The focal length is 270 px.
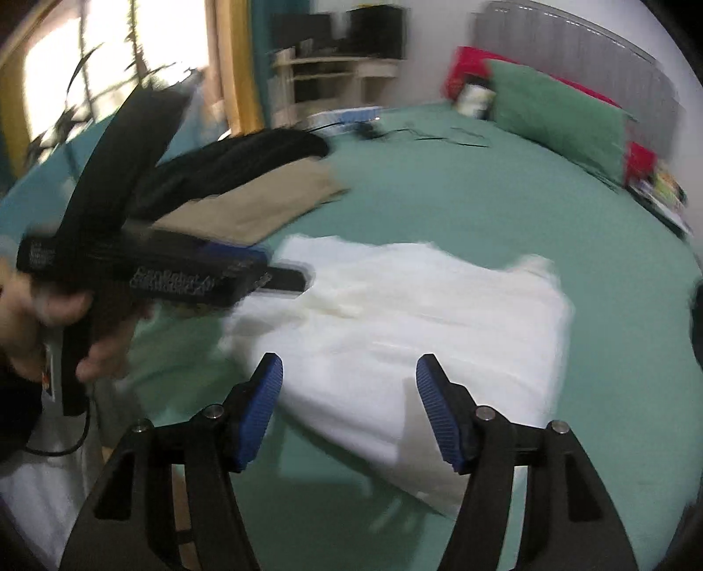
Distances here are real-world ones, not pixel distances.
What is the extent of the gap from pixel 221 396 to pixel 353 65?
6.018 ft

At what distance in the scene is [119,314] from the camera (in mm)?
110

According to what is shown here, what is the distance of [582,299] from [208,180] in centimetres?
51.1

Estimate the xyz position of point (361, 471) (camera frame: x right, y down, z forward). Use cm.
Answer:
(0.7, 12.4, 15.7)

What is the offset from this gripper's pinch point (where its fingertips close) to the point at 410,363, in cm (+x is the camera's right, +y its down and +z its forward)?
(3.5, 0.7, 2.8)

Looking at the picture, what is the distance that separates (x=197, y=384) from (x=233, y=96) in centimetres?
161.3

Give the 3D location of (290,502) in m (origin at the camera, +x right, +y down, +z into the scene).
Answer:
(-0.041, 0.144, 0.140)

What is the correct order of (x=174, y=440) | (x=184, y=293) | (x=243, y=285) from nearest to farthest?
(x=174, y=440) < (x=184, y=293) < (x=243, y=285)

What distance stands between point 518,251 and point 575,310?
11.3cm

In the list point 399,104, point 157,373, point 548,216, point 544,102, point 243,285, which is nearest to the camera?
point 243,285

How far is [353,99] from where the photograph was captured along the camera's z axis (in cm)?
146.0

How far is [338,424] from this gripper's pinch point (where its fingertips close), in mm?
48

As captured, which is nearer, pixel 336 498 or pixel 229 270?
pixel 229 270

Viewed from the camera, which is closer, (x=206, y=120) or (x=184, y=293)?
(x=184, y=293)

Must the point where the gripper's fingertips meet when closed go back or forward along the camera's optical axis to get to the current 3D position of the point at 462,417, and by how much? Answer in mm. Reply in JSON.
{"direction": "back", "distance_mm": 56}

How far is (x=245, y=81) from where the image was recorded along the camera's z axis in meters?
1.073

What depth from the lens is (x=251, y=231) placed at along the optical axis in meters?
0.320

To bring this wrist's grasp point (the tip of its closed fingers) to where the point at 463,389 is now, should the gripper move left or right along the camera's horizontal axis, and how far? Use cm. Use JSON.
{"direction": "right", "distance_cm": 4.0}

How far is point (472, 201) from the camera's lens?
15.49 inches

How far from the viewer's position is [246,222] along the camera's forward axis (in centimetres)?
31.5

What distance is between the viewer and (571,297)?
0.842ft

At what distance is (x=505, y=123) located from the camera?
847 millimetres

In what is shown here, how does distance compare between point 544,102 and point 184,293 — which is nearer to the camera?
point 184,293

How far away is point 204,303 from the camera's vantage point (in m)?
0.095

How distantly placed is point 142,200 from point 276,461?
1.130ft

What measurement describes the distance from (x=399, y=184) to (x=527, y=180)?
33.9cm

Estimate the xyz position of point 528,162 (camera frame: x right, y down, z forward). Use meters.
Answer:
(0.504, -0.366, 0.583)
